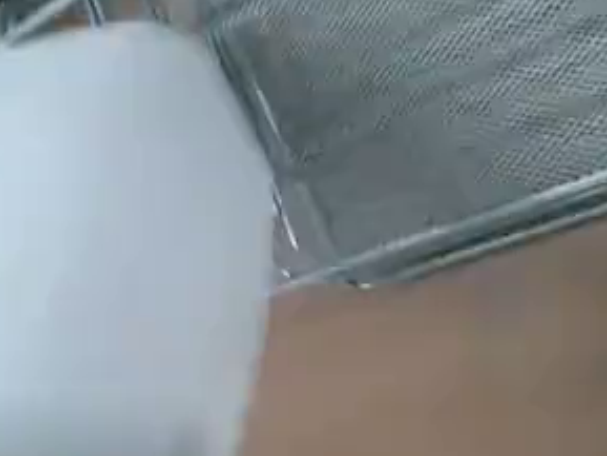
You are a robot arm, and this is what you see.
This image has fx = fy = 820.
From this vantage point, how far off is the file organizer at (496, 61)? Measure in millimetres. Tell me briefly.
Maybe 381 mm.

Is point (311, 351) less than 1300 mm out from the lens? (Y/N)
Y

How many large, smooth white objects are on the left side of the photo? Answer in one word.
One

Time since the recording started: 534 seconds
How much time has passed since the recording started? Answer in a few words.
534 seconds

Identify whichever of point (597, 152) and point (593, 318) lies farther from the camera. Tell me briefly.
point (593, 318)

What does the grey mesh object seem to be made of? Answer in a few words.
Metal wire mesh

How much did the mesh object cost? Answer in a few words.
Can't tell from the photo

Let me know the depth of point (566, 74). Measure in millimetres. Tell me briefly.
About 368 mm from the camera.

